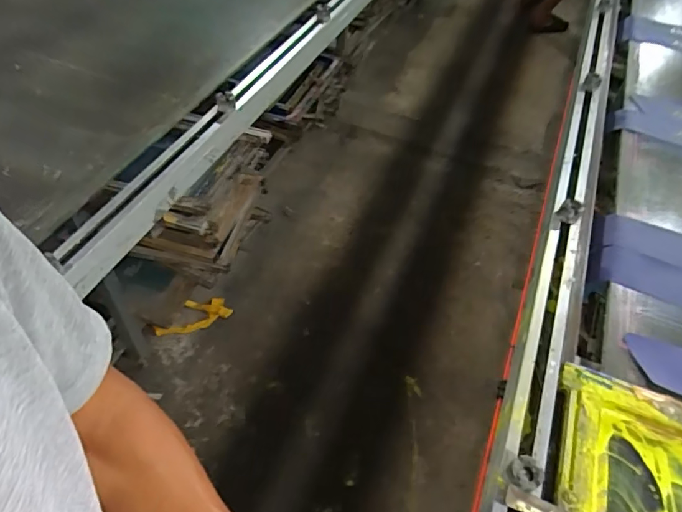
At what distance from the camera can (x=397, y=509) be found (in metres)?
1.248

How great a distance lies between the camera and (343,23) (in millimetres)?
1293

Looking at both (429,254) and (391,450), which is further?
(429,254)

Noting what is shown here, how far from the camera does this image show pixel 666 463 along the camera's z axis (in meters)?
0.612

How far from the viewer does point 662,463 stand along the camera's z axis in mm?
612

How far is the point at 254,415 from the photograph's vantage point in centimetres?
136.9

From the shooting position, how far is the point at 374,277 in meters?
1.658

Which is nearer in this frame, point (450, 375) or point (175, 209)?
point (175, 209)

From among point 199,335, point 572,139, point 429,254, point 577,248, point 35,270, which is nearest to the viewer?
point 35,270

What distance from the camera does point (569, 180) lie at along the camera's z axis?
934mm

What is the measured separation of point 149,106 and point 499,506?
91.1 cm

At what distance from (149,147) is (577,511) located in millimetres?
872

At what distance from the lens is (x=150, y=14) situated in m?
1.190

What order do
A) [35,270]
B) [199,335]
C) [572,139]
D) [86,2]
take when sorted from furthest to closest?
[199,335]
[86,2]
[572,139]
[35,270]

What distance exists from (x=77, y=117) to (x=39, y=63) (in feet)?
0.667

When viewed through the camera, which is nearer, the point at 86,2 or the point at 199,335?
the point at 86,2

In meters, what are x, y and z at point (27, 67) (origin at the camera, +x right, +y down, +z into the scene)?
(-0.665, -0.398, 1.008)

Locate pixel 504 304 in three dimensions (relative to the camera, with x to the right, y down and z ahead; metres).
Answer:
(0.557, 0.165, 1.661)

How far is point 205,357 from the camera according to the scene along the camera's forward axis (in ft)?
4.789

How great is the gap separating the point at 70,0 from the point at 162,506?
1282 millimetres

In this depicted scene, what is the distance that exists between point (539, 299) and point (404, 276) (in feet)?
3.047

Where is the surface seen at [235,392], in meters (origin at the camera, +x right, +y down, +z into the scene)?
(-0.310, 0.398, 1.406)

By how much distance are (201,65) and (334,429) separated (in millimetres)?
1020
